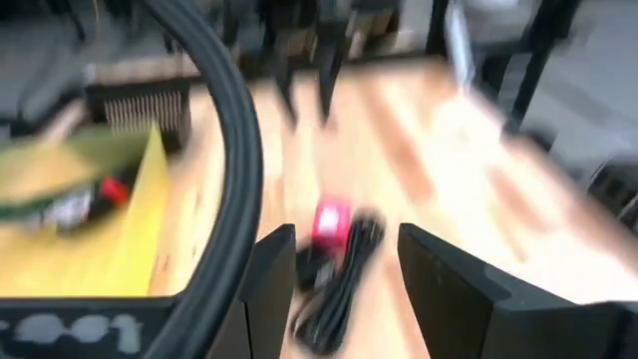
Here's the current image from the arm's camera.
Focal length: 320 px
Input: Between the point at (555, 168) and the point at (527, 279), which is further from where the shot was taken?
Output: point at (555, 168)
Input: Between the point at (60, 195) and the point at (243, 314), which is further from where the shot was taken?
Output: point at (60, 195)
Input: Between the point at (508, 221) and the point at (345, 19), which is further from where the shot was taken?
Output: point at (508, 221)
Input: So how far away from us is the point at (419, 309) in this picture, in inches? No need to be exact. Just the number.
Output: 4
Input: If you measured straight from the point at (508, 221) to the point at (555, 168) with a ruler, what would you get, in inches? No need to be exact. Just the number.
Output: 5
